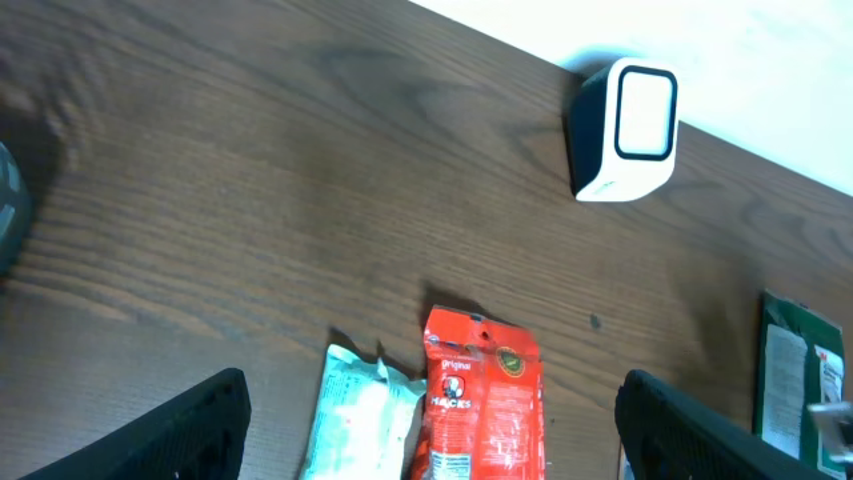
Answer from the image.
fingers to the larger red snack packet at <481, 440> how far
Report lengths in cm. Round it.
27 cm
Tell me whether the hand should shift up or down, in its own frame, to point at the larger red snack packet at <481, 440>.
down
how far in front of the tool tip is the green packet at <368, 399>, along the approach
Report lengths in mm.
162 mm
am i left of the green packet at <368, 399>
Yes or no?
no
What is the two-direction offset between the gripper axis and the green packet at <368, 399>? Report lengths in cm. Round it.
left: 4 cm, down: 17 cm
